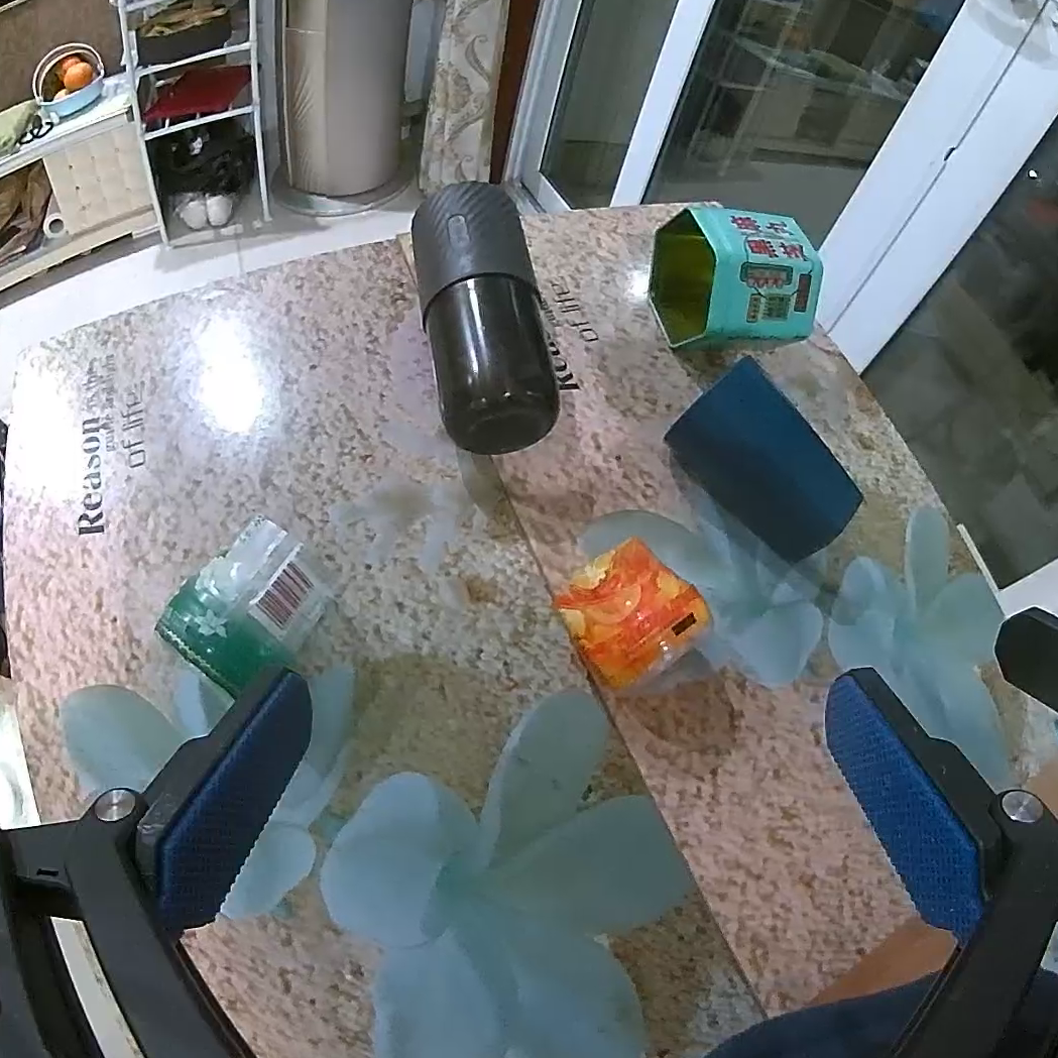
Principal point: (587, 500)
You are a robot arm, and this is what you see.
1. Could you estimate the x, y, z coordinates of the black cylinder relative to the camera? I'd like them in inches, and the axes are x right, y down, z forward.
-2.0, -3.3, 12.9
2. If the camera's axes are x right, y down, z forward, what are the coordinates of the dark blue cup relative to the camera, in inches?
4.2, -0.8, 13.8
